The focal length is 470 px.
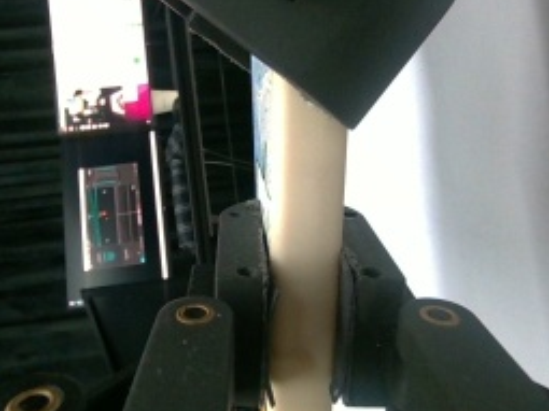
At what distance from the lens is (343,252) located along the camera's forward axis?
0.088 metres

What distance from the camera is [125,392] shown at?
0.220ft

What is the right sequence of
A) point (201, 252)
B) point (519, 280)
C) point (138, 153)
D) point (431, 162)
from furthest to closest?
point (138, 153) > point (201, 252) > point (431, 162) > point (519, 280)

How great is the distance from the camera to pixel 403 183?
0.793 feet

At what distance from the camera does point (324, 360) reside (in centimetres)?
8.5

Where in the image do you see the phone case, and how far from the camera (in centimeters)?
(306,201), 8.1 centimeters

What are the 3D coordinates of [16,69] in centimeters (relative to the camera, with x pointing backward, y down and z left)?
(-219.4, -65.9, 125.5)

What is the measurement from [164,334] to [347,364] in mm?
33

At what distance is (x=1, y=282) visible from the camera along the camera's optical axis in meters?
2.062

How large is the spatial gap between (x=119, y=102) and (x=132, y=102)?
52 mm

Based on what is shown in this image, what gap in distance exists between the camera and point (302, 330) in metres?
0.084

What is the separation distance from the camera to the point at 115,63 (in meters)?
1.856

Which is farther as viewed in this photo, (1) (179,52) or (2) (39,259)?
(2) (39,259)

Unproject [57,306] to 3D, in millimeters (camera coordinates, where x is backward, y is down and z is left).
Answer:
(-2070, 463, 995)

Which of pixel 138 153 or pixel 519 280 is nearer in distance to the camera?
pixel 519 280

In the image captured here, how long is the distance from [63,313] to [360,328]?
2.266m

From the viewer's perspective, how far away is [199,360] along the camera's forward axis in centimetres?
6.1

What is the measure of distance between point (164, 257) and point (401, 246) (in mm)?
1548
